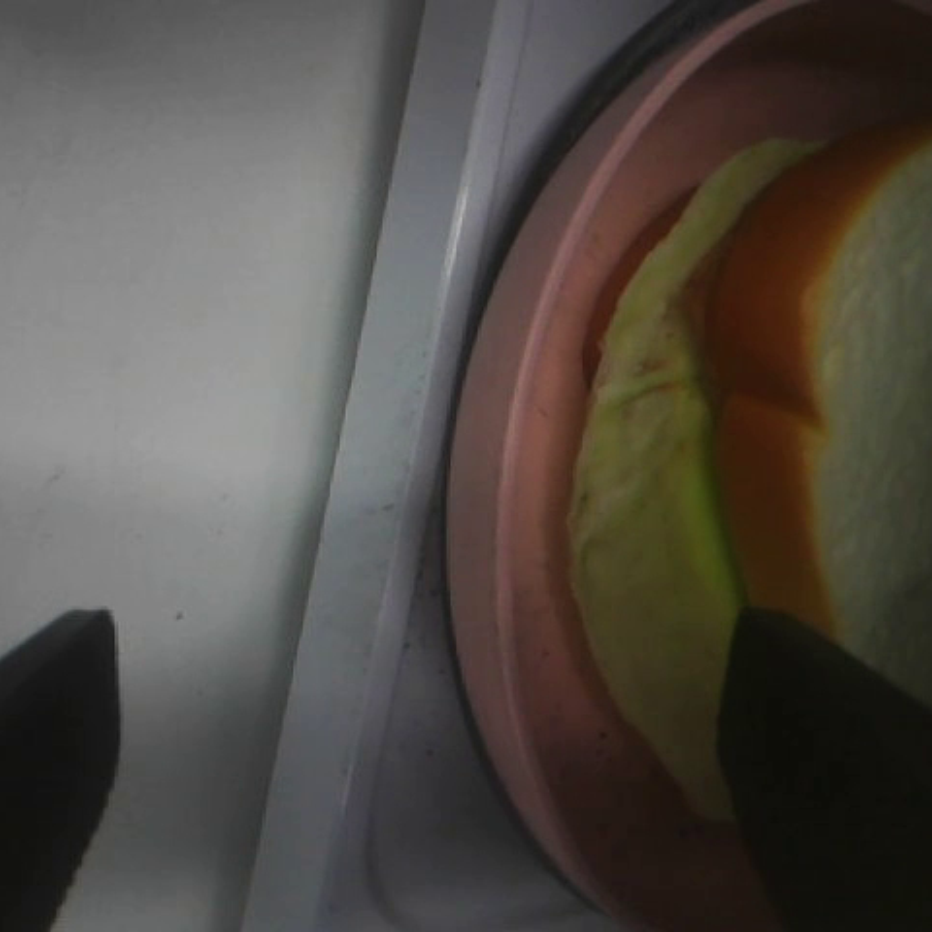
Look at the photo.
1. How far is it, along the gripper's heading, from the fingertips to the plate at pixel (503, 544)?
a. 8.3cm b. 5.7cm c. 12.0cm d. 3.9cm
d
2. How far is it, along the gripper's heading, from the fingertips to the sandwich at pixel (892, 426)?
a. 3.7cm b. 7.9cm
b
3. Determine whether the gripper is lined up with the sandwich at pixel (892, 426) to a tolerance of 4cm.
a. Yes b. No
b
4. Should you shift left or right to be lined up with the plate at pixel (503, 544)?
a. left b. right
b
